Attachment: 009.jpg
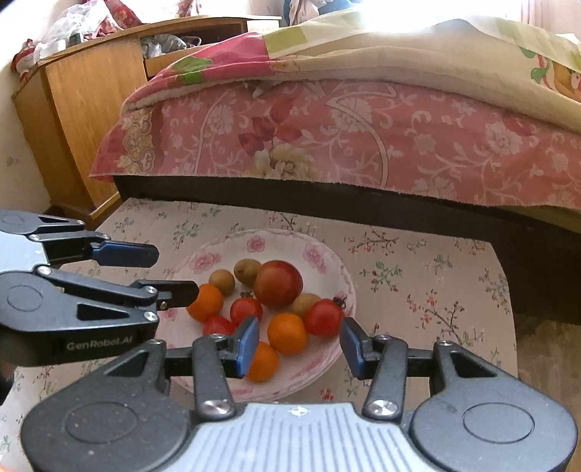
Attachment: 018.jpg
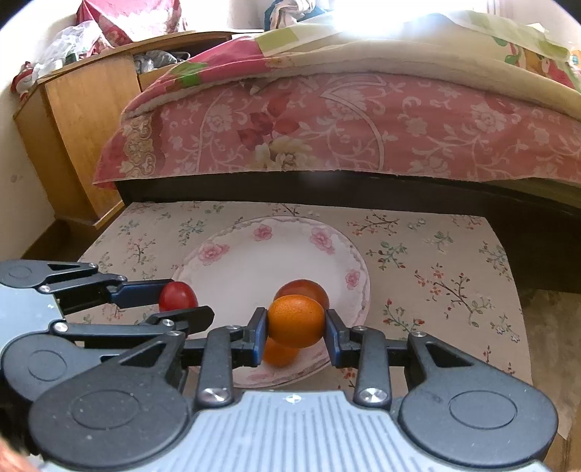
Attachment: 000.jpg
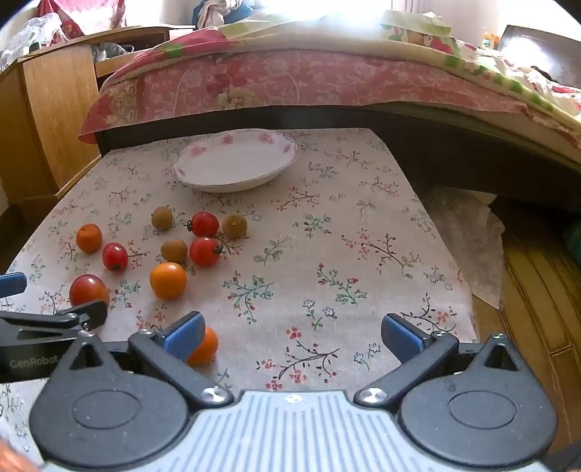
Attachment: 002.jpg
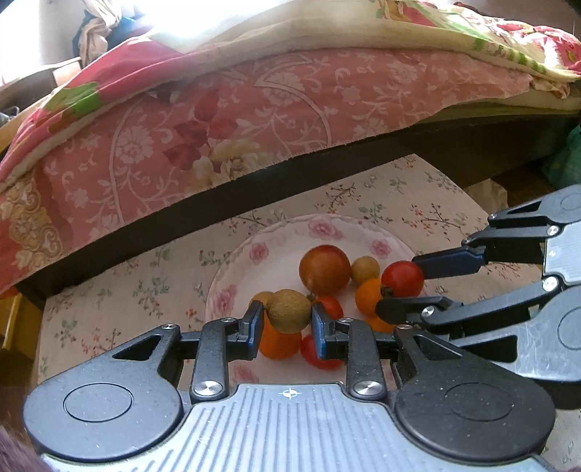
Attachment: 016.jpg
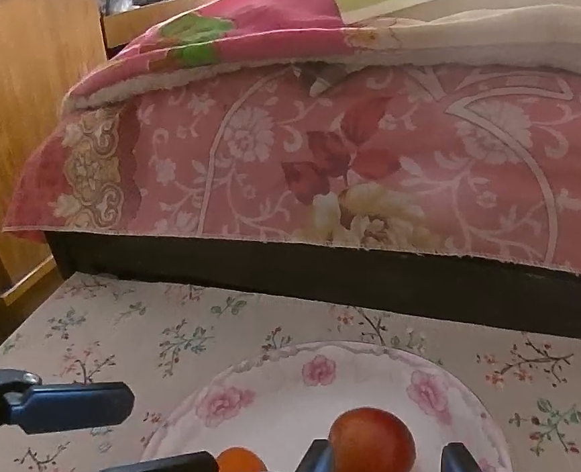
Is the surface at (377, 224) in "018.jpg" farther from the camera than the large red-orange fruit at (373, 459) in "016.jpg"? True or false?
True
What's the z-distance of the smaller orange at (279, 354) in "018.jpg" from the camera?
Around 7.3 in
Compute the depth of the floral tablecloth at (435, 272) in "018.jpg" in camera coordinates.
Around 9.5 in
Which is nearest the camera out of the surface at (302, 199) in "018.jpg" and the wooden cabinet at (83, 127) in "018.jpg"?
The surface at (302, 199) in "018.jpg"
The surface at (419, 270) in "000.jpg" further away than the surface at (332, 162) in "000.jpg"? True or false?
False
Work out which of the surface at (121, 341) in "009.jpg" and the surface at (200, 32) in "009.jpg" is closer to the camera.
The surface at (121, 341) in "009.jpg"
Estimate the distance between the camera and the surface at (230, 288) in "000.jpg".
Around 9.4 in
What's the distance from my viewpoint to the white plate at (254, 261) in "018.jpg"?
Around 10.9 in
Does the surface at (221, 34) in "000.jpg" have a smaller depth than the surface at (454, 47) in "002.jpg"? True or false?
False
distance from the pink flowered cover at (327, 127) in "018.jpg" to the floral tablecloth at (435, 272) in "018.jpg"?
Around 7.6 in
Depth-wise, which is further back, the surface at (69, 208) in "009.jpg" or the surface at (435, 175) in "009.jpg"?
The surface at (69, 208) in "009.jpg"
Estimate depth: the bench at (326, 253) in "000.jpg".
Around 10.4 in
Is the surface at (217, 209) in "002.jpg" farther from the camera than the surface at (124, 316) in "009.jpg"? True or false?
True
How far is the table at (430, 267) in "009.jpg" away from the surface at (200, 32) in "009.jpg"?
Around 50.1 in
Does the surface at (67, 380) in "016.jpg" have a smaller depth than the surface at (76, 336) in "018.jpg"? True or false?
False
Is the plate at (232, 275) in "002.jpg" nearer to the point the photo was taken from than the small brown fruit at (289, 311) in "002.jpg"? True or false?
False
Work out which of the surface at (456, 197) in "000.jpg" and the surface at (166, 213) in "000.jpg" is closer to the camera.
The surface at (166, 213) in "000.jpg"
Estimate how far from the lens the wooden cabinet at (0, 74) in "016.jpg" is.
Around 27.8 in
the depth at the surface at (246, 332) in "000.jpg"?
Around 8.1 in
